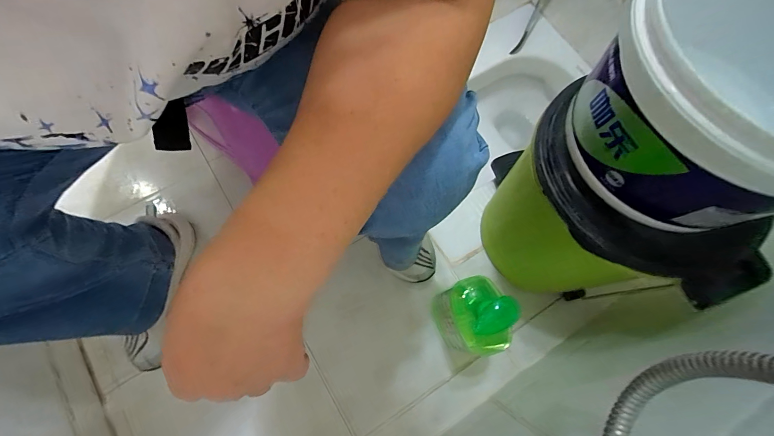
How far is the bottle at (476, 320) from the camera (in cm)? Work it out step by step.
Endpoints: (432, 314), (521, 314)
True size ≈ 13.3 cm
Size in the image = 521 − 432 = 89 px
Focal length ≈ 340 px
Distance = focal length × true size ÷ size in the image = 340 × 13.3 ÷ 89 = 50.8 cm
